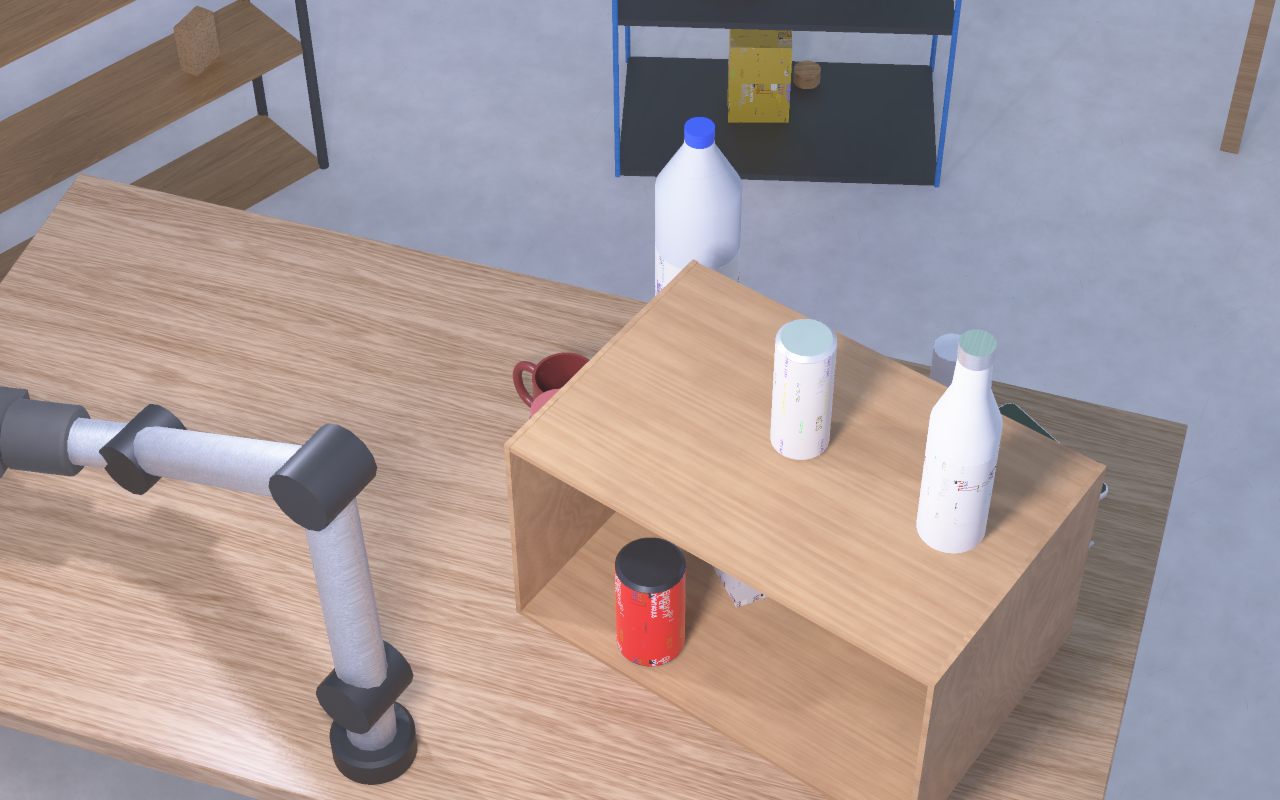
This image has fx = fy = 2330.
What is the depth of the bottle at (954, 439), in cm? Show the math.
Actual size: about 5.8 cm
Endpoints: (928, 435), (998, 446)
Apparent size = sqrt((998 - 928)^2 + (446 - 435)^2) = 71 px
Distance = focal length * actual size / apparent size = 2330 * 5.8 / 71 = 190.3 cm
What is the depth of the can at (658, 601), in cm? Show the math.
Actual size: about 6.4 cm
Endpoints: (615, 601), (684, 601)
Apparent size = 684 - 615 = 69 px
Distance = focal length * actual size / apparent size = 2330 * 6.4 / 69 = 216.1 cm
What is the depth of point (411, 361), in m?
2.51
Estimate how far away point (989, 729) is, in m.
2.15
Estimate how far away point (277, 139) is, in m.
3.86
